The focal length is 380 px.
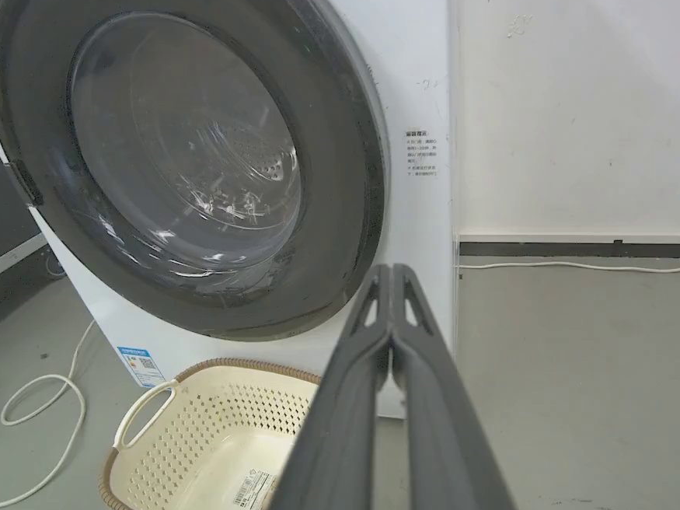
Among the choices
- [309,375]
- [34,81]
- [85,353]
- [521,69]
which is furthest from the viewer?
[85,353]

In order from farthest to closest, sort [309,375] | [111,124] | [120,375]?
[120,375] → [309,375] → [111,124]

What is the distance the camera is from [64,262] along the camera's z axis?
0.636m

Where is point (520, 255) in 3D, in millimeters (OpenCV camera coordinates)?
(475, 0, 967)

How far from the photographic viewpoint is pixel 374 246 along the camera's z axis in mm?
389

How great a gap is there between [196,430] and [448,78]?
2.093 ft

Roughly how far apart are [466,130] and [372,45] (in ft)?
1.910

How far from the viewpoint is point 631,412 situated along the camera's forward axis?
0.576 m

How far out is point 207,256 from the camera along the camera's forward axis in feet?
1.818

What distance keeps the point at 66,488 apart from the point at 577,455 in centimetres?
82.9

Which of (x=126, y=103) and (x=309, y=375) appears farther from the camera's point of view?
(x=309, y=375)

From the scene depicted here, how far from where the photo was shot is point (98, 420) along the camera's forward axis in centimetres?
77.6

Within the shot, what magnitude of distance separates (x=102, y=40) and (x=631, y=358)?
0.934m

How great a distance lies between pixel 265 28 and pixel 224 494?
24.85 inches

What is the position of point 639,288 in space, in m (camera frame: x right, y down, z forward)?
(0.685, 0.076, 0.800)

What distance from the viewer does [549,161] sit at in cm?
83.3

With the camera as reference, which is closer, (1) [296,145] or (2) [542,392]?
(1) [296,145]

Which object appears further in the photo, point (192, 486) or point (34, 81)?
point (192, 486)

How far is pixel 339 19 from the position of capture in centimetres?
32.5

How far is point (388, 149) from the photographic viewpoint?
0.380m

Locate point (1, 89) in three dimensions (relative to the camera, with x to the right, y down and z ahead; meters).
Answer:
(-0.386, -0.188, 0.454)

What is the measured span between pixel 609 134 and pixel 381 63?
0.699 meters

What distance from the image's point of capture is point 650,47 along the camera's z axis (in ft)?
2.193
